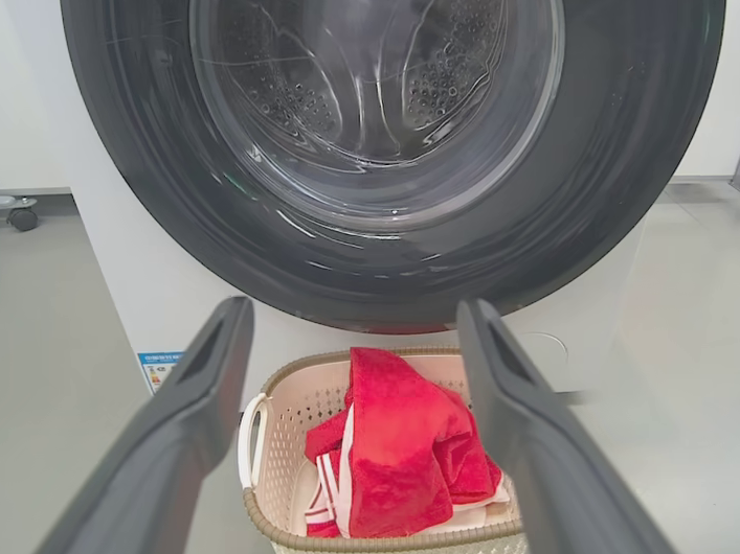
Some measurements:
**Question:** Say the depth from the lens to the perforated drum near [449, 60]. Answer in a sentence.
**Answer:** The range from the camera to the perforated drum near [449, 60] is 45.7 centimeters.

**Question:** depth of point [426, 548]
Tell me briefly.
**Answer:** The range from the camera to point [426, 548] is 40.6 centimeters.

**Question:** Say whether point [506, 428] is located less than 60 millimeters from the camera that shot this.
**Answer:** Nope

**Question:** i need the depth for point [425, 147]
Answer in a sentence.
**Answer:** The estimated depth of point [425, 147] from the camera is 50.2 centimeters.

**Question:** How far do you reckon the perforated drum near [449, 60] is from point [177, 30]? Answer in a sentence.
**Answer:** Measured in 3D, the distance from the perforated drum near [449, 60] to point [177, 30] is 23.7 centimeters.

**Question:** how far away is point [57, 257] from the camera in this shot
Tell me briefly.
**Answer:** Along the camera's viewing axis, point [57, 257] is 104.2 centimeters out.

